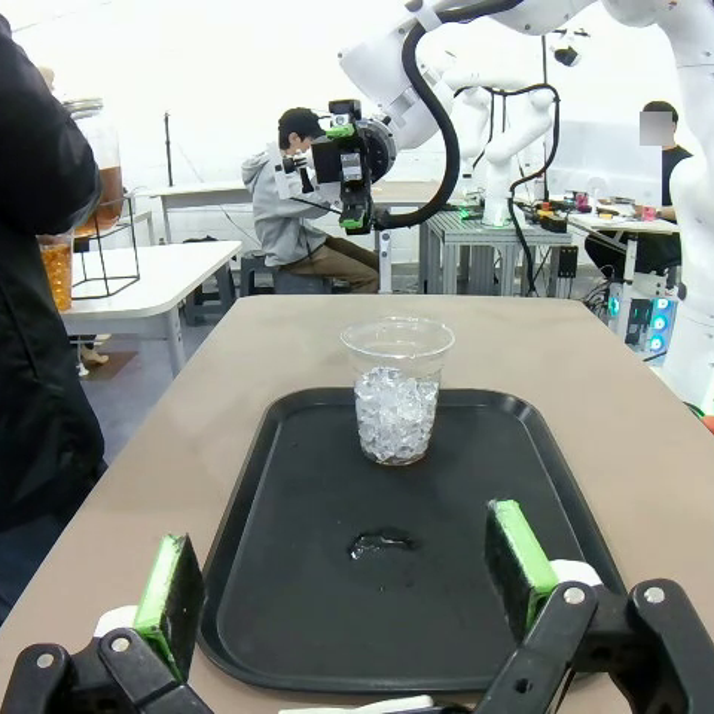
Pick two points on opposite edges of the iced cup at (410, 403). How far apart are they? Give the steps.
Physical size: about 12.4 cm
Edge pixels: (394, 316), (420, 458)
Apparent size = sqrt((420 - 394)^2 + (458 - 316)^2) = 144 px
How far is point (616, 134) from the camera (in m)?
2.04
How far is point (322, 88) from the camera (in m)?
3.38
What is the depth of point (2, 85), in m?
0.33
